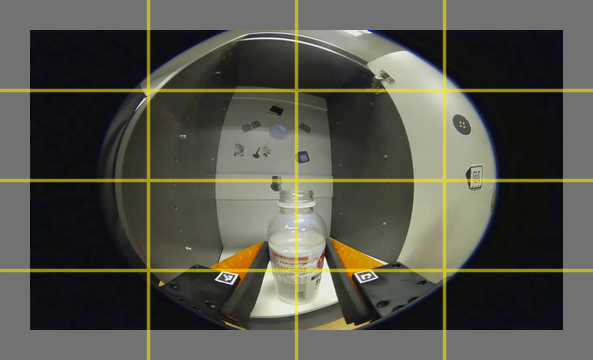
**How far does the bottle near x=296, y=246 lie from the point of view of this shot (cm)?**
10.5

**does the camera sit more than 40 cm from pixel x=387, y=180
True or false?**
false

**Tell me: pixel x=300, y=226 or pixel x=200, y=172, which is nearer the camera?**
pixel x=300, y=226

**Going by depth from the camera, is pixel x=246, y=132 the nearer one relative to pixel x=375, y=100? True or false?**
false

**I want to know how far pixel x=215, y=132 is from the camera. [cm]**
26.1

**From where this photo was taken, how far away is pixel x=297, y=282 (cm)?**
10.1

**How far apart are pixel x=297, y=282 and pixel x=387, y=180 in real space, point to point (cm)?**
25.3

